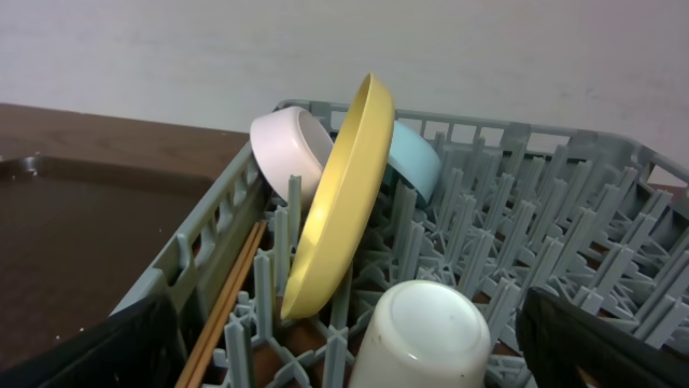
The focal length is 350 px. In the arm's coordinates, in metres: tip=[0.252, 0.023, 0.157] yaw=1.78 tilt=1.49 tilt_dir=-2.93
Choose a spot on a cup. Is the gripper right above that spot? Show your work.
Cup: pixel (420, 340)
Where the gripper would land: below the picture
Error right in the picture ≈ 0.040 m
Error up in the picture ≈ 0.044 m
Picture right, in the arm's axes = (cos(yaw), sin(yaw)) = (cos(1.78), sin(1.78)) = (-0.208, 0.978)
Picture up, in the arm's axes = (-sin(yaw), cos(yaw)) = (-0.978, -0.208)
Move = error right × picture right + error up × picture up = 0.040 × (-0.208, 0.978) + 0.044 × (-0.978, -0.208) = (-0.051, 0.030) m
Target = tip + move = (0.252, 0.023) + (-0.051, 0.030) = (0.201, 0.053) m
Length of the move = √((-0.051)² + 0.030²) = 0.059 m
Lined up (within 0.02 m)? 0.059 ≥ 0.02, so no
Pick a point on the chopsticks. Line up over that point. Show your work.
Chopsticks: pixel (226, 303)
Where the gripper would land: below the picture
Error right in the picture ≈ -0.084 m
Error up in the picture ≈ 0.132 m
Picture right, in the arm's axes = (cos(yaw), sin(yaw)) = (cos(1.78), sin(1.78)) = (-0.208, 0.978)
Picture up, in the arm's axes = (-sin(yaw), cos(yaw)) = (-0.978, -0.208)
Move = error right × picture right + error up × picture up = -0.084 × (-0.208, 0.978) + 0.132 × (-0.978, -0.208) = (-0.112, -0.110) m
Target = tip + move = (0.252, 0.023) + (-0.112, -0.110) = (0.140, -0.087) m
Length of the move = √((-0.112)² + (-0.110)²) = 0.157 m
Lined up already (within 0.02 m)? 0.157 ≥ 0.02, so no
